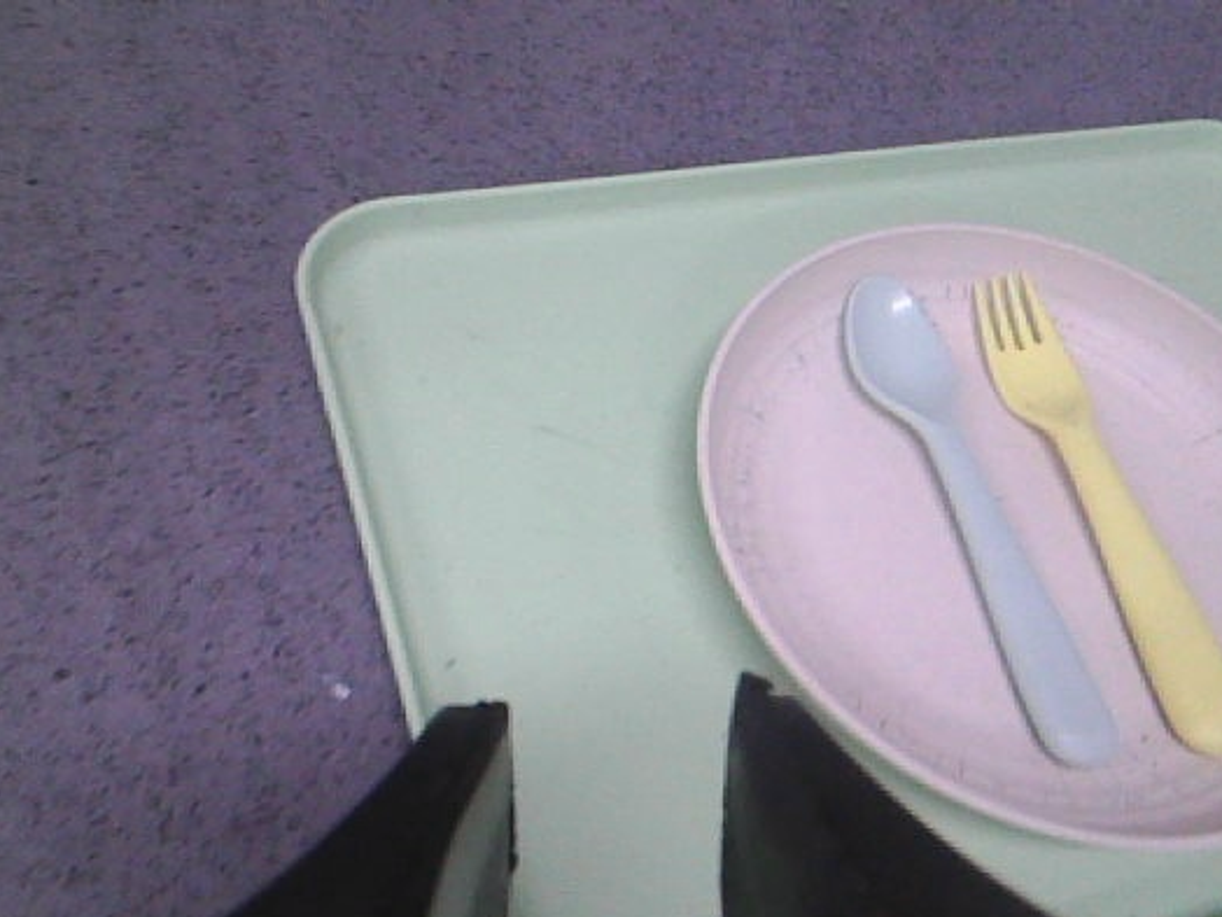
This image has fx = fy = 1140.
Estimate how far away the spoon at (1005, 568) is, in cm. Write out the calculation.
Real size ≈ 15.6 cm
Edges: (860, 284), (1104, 762)
Size in pixels = √((1104 − 860)² + (762 − 284)²) = 537 px
Depth = focal length × real size ÷ size in pixels = 1140 × 15.6 ÷ 537 = 33.1 cm
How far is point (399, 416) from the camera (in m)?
0.321
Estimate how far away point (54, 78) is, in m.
0.367
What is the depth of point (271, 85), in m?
0.383
